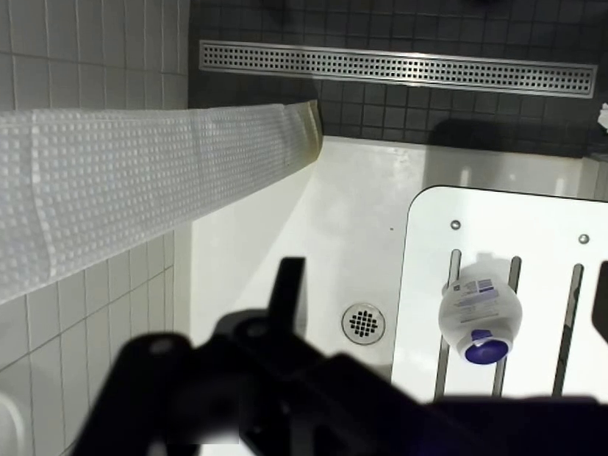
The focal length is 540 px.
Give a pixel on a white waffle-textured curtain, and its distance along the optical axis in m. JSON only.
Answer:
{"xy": [111, 172], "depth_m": 0.503}

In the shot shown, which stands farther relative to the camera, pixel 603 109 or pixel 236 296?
pixel 236 296

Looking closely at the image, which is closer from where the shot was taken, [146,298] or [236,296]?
[146,298]

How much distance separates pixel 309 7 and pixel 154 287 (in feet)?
2.479

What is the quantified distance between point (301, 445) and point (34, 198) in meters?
0.385

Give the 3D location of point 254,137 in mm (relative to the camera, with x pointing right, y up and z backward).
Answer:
(-76, 139, -843)

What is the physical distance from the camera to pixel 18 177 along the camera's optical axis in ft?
1.328

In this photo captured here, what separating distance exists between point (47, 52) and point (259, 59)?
55.1 centimetres

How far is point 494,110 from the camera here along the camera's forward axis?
1.221m

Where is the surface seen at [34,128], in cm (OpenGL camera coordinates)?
(-19.3, 7.2, -40.9)

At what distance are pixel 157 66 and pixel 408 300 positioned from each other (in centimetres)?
76.6

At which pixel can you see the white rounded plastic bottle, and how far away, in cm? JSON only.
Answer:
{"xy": [481, 310], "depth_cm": 67.2}

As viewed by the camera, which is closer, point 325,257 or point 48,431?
point 48,431

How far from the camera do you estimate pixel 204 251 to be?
1443 millimetres

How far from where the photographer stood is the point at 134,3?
1.087 metres

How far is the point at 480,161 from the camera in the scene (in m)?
1.252

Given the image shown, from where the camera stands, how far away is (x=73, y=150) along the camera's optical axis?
455 millimetres

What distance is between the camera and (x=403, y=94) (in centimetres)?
125.5

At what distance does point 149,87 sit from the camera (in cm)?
117.7
